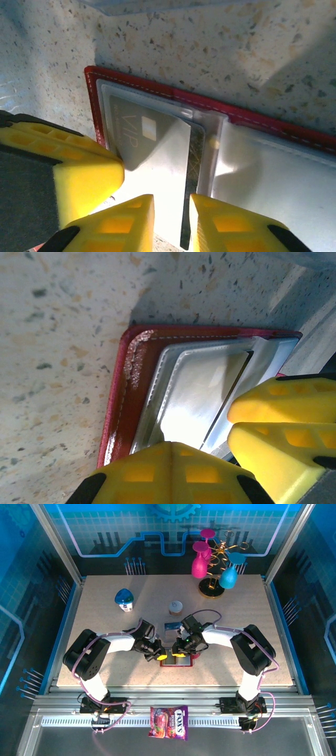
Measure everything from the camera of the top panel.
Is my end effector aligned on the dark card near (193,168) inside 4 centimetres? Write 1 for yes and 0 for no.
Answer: 1
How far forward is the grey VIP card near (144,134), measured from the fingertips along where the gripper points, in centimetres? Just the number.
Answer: 2.1
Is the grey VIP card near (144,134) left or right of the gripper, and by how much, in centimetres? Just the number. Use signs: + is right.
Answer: -1.3
